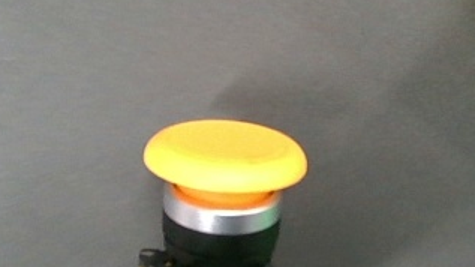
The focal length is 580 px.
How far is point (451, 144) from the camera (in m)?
0.181
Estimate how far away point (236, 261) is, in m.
0.141
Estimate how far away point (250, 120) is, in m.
0.176
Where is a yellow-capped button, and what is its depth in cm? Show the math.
Pixel: (224, 164)
Edge pixels: (146, 163), (306, 163)
Apparent size = 306 - 146 = 160 px
Physical size ~ 3.9 cm
Distance from the camera = focal length * physical size / apparent size = 580 * 3.9 / 160 = 14.1 cm
